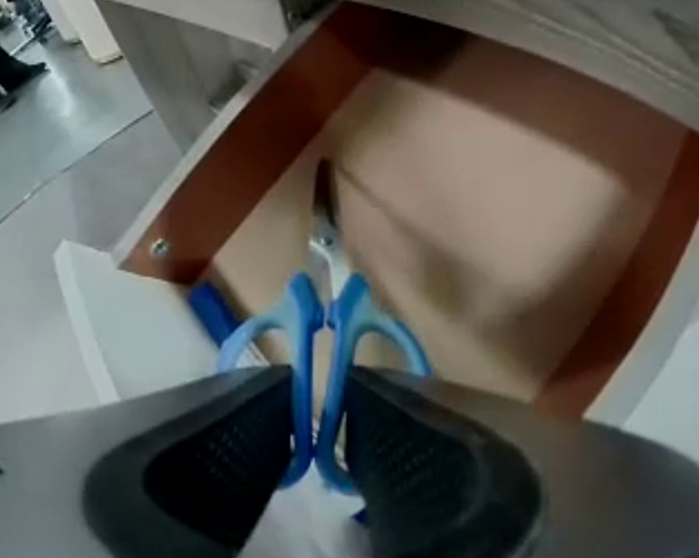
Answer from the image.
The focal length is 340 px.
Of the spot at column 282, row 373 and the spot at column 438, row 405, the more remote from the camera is the spot at column 282, row 373.
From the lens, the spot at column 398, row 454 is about 3.5 inches away.
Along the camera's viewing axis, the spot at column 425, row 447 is 3.1 inches out.
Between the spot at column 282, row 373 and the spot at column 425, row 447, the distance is 1.9 inches.
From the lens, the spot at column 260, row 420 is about 3.7 inches away.
